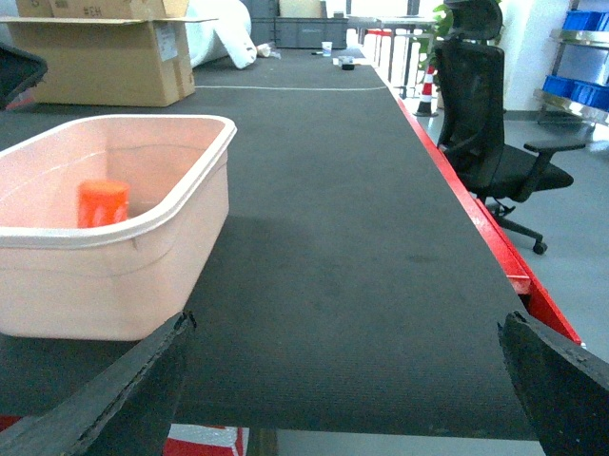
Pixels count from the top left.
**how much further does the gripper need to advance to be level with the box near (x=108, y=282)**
approx. 6.7 inches

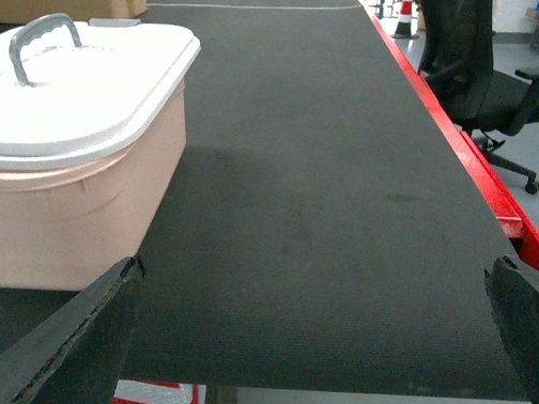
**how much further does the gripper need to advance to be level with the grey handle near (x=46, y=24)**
approx. 13.5 inches

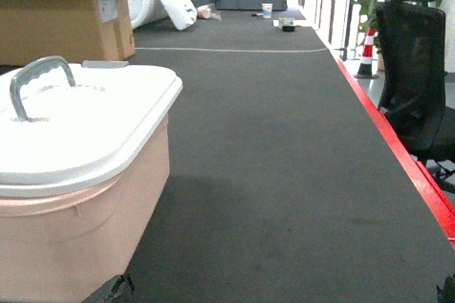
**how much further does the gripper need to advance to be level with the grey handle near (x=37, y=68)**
approx. 13.0 inches

